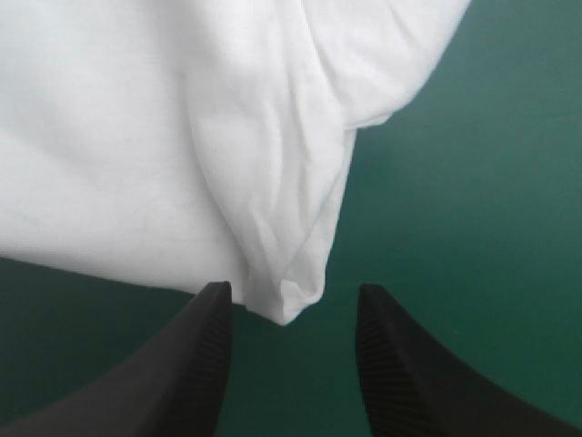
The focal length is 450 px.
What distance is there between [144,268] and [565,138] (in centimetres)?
14.9

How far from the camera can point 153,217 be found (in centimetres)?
14.3

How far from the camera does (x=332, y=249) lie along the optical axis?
0.163m

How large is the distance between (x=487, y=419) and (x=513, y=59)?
0.121 metres

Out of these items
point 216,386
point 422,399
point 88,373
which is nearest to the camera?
point 422,399

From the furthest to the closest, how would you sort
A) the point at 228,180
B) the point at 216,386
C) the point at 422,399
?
the point at 228,180
the point at 216,386
the point at 422,399

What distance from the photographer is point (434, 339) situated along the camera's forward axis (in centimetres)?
9.1

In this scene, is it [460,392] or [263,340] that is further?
[263,340]

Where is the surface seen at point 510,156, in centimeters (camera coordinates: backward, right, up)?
(-15.8, 7.7, 1.4)

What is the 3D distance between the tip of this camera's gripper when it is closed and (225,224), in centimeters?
3.9

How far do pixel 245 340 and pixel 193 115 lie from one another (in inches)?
3.53

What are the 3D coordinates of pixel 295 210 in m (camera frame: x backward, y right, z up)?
(-0.132, 0.001, -0.004)

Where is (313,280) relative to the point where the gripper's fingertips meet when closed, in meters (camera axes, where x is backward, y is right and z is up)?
(-0.030, 0.007, 0.004)

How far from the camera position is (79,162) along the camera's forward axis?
0.135 m

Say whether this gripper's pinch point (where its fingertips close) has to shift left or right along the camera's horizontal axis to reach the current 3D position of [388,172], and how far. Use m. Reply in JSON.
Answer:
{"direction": "right", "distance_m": 0.033}

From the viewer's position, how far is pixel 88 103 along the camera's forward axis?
0.132 metres

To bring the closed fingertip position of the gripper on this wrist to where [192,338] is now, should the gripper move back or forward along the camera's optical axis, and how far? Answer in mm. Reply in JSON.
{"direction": "back", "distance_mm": 34}

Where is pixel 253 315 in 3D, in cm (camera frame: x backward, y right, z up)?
(-17.0, -1.4, -4.4)

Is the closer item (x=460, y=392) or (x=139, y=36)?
(x=460, y=392)

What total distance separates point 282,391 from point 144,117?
119mm

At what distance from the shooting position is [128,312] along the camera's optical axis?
16.5 centimetres

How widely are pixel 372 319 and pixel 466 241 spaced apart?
0.079m

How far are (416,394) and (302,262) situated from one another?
79 millimetres

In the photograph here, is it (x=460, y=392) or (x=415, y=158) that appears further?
(x=415, y=158)

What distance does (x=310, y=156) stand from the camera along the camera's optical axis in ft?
0.425

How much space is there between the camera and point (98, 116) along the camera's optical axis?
133 mm

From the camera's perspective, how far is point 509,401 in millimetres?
70
